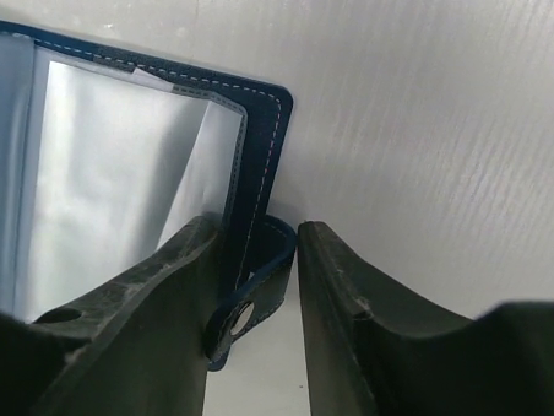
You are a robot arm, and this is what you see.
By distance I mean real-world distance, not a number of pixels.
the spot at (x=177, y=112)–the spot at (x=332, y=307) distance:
8.3 centimeters
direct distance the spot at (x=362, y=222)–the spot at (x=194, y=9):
8.7 centimeters
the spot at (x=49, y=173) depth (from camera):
14.9 centimeters
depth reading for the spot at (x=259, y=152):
14.7 centimeters
